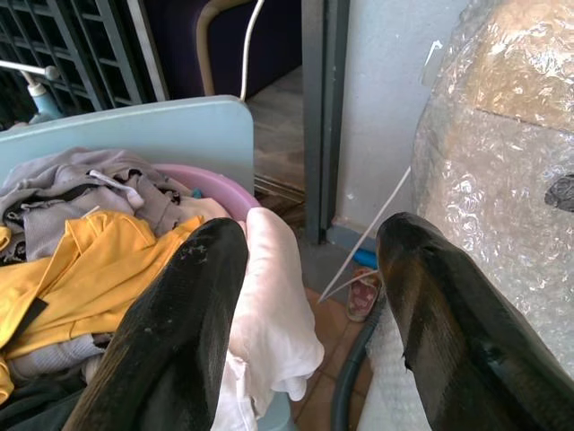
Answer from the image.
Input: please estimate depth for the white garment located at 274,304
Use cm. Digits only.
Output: 33.4
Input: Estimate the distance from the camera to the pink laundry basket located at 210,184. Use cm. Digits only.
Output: 46.5
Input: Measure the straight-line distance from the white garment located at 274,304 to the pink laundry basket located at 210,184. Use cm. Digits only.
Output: 19.8
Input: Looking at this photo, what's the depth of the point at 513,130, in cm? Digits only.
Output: 17.4
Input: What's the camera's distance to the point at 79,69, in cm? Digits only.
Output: 116.5
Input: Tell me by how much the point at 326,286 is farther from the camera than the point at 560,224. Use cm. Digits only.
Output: 84.1
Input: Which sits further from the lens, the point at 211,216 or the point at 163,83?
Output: point at 163,83
